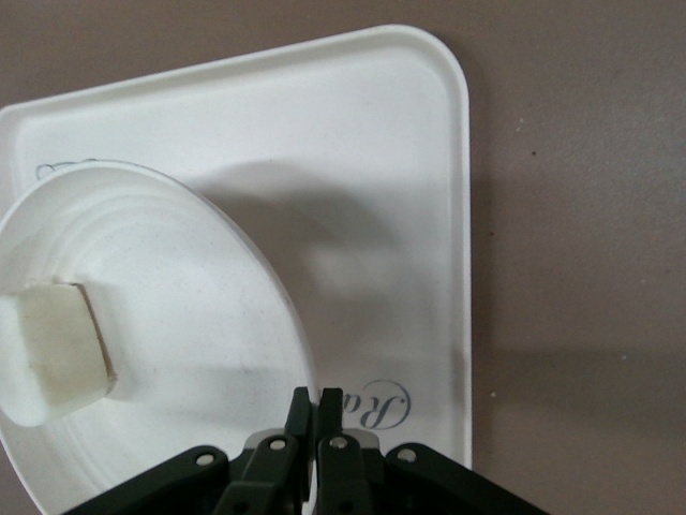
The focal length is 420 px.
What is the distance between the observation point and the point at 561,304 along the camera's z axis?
0.169 metres

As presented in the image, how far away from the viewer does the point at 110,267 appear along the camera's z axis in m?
0.188

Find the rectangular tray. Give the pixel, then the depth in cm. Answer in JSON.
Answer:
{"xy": [376, 140], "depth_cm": 18.3}

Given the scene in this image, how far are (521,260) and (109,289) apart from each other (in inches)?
7.28

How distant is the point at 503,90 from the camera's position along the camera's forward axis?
6.49 inches

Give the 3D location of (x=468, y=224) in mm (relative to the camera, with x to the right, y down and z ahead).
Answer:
(51, -14, 172)

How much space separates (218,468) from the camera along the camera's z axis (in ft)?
0.349

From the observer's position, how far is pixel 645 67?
147 millimetres

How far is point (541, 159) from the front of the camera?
163 millimetres

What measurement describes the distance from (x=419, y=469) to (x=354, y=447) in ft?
0.065

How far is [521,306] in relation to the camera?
175mm

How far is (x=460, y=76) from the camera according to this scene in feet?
0.532

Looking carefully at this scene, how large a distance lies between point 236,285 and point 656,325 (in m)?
0.165

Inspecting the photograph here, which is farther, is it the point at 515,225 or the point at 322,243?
the point at 322,243

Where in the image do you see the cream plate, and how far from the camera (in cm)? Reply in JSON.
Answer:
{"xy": [194, 300], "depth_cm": 17.8}

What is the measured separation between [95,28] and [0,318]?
0.554 feet

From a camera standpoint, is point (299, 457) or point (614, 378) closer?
point (299, 457)

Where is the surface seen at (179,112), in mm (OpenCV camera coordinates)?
(-88, -78, 219)

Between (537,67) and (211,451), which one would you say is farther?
(537,67)

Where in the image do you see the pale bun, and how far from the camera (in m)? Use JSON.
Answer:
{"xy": [53, 349], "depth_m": 0.180}
